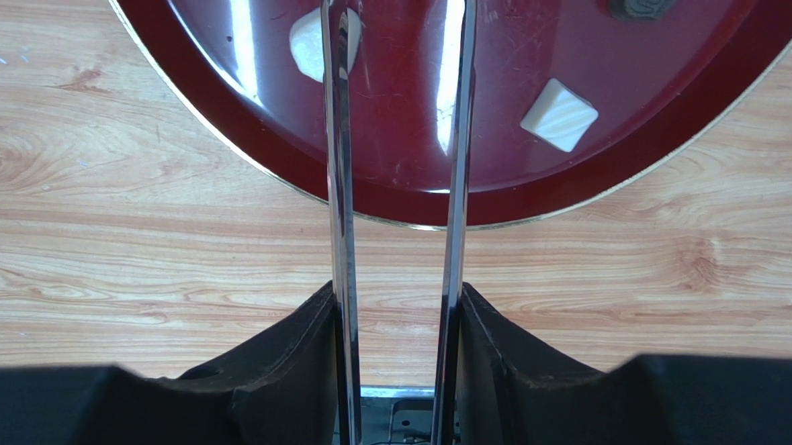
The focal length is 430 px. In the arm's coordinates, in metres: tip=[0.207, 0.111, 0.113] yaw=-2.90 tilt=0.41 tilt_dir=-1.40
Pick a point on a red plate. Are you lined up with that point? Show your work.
Red plate: at (660, 71)
Going straight down, the gripper lands at: (391, 196)
Offset right in the picture: about 0.133 m
Offset up in the picture: about 0.059 m
Picture right, in the arm's axes = (cos(yaw), sin(yaw)) = (cos(-2.90), sin(-2.90)) = (-0.971, -0.239)
Picture up, in the arm's axes = (-sin(yaw), cos(yaw)) = (0.239, -0.971)
Move = offset right * picture right + offset up * picture up = 0.133 * (-0.971, -0.239) + 0.059 * (0.239, -0.971) = (-0.115, -0.089) m
Target = tip + move = (0.207, 0.111) + (-0.115, -0.089) = (0.092, 0.022) m
Length of the move = sqrt((-0.115)^2 + (-0.089)^2) = 0.145 m
Lined up (within 0.02 m)? 0.145 >= 0.02, so no
